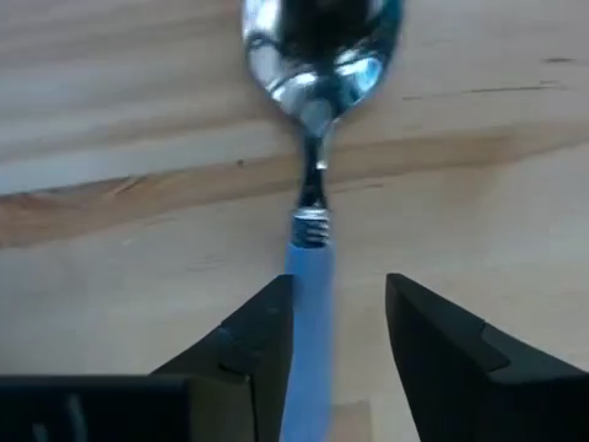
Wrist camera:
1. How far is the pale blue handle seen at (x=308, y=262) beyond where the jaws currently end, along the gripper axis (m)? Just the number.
0.007
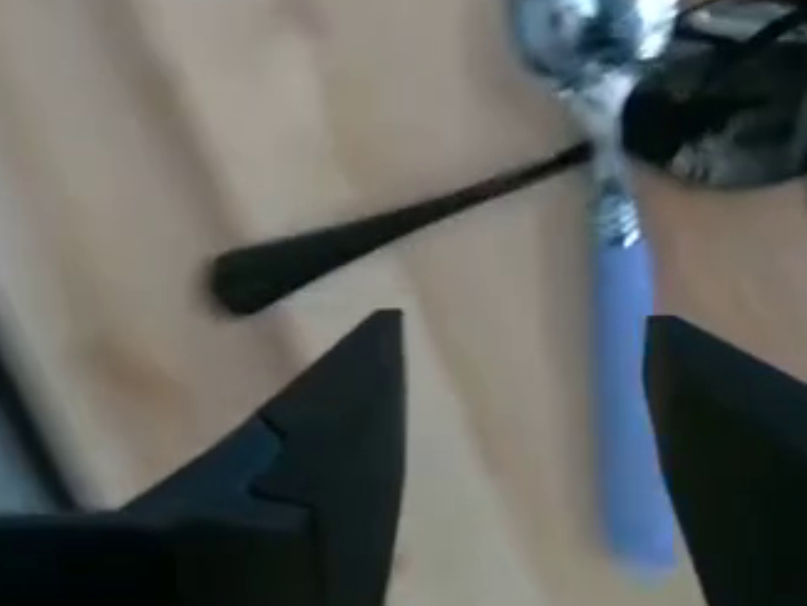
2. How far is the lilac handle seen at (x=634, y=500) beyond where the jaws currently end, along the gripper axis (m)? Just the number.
0.058
